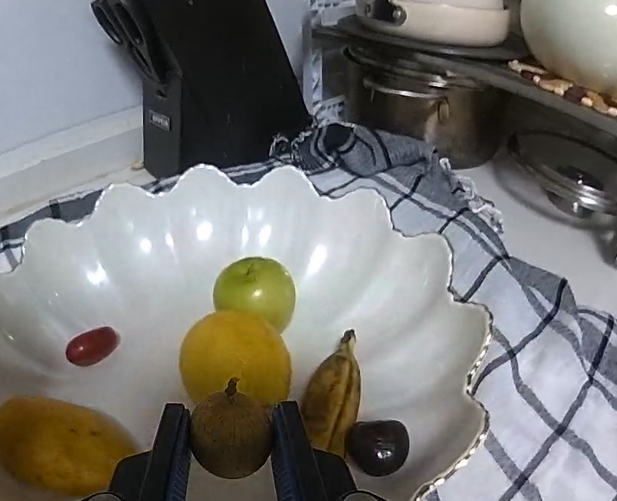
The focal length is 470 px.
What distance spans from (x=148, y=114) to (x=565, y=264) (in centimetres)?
41.9

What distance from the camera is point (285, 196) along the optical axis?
1.062ft

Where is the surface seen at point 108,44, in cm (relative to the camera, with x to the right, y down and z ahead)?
(-19.8, -22.1, 42.0)

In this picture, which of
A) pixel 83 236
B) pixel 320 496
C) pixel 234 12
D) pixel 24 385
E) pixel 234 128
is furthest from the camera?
pixel 234 128

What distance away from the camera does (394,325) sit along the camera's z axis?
27.0cm

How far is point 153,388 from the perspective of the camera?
0.250m

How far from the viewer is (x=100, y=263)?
296mm

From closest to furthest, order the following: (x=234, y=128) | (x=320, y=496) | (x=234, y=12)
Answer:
1. (x=320, y=496)
2. (x=234, y=12)
3. (x=234, y=128)

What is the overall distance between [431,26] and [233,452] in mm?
436

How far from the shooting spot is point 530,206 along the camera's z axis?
449 mm

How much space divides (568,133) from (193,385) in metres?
0.516

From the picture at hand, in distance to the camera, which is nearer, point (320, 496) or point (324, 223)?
point (320, 496)

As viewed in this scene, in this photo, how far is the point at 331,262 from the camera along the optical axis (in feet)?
1.018

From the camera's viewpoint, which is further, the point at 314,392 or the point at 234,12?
the point at 234,12

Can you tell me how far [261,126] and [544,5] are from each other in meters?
0.307

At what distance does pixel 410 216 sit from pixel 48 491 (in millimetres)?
340

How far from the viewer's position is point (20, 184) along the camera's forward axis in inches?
16.19

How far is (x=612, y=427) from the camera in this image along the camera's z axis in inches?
9.26

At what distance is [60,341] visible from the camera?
26.1cm

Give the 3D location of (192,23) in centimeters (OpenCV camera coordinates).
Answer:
(-8.9, -19.2, 35.0)

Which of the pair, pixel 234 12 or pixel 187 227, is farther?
pixel 234 12

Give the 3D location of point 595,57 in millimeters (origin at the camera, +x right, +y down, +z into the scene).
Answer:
(261, -174, 333)

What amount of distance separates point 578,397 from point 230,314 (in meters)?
0.225
